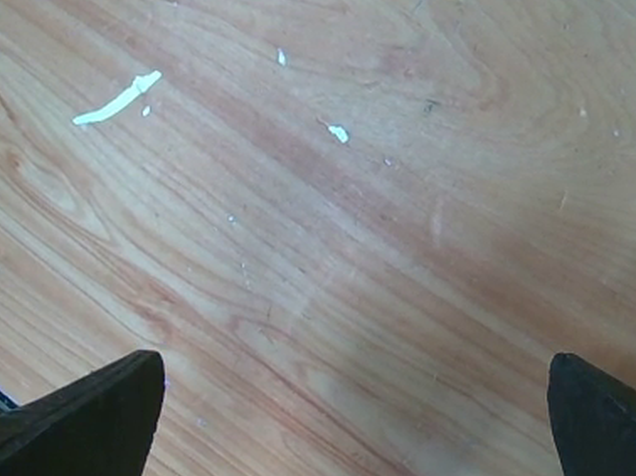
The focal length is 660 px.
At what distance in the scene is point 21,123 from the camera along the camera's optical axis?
8.63 inches

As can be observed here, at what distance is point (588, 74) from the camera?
0.152 m

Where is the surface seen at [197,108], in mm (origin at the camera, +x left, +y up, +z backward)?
(34, 37, -194)

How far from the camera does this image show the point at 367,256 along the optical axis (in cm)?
17.7

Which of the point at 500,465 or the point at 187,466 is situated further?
the point at 187,466

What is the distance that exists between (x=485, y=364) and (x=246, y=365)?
2.78 inches

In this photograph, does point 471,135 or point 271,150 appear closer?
point 471,135

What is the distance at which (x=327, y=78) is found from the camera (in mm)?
178

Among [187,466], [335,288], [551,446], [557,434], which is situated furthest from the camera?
[187,466]

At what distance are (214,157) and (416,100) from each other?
61 mm

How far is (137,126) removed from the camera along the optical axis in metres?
0.202

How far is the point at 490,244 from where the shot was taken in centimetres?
16.4

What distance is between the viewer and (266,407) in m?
0.193

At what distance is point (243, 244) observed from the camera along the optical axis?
0.192 meters

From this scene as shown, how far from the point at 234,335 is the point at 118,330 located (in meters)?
0.042

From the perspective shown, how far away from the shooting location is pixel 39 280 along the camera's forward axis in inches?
8.74

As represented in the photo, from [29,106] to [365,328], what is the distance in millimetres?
128

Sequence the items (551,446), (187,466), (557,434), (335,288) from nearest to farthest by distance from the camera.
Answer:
(557,434) → (551,446) → (335,288) → (187,466)

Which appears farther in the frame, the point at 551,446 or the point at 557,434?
the point at 551,446

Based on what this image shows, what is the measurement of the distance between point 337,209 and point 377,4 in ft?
0.176

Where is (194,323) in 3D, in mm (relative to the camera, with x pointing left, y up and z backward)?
(37, -26, -200)

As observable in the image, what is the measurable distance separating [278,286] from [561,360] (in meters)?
0.083

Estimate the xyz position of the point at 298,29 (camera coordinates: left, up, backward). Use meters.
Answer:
(0.005, 0.055, -0.180)
